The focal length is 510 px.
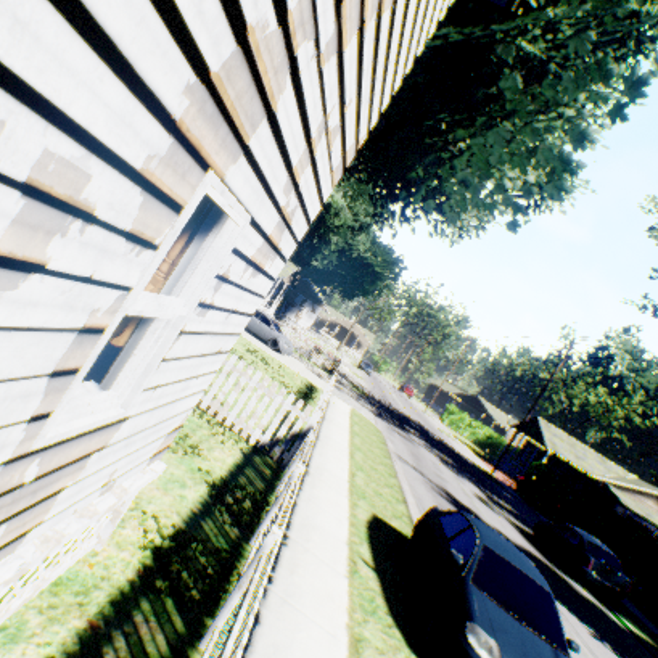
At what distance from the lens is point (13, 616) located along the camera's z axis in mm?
4032

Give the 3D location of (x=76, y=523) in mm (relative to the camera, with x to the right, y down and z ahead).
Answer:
(-1808, 1369, 3649)

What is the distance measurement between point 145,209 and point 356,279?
57.5 metres

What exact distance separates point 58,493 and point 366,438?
19251 mm

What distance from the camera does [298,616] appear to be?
6.53 m

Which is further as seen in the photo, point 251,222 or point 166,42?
point 251,222

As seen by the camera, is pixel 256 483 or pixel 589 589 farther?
pixel 589 589

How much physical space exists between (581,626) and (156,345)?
1653 cm

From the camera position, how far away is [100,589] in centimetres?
490

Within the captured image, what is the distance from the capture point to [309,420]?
457 inches

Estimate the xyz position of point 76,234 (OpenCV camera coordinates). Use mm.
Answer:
(-891, -336, 1706)

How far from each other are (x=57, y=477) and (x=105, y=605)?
248 cm

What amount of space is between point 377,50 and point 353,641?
668 cm

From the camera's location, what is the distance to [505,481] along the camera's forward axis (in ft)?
153

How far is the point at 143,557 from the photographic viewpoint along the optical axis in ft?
18.8

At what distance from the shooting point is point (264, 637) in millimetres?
5732

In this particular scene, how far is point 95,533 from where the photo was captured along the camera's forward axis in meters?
5.18

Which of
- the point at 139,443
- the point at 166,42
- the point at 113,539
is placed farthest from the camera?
the point at 113,539

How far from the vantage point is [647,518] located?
47075 mm

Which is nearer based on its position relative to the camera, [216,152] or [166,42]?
[166,42]

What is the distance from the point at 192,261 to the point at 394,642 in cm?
645

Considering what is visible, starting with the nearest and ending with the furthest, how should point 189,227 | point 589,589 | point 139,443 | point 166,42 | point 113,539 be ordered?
point 166,42 → point 189,227 → point 139,443 → point 113,539 → point 589,589

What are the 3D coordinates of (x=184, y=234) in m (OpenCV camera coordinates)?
(-0.93, -0.61, 3.16)
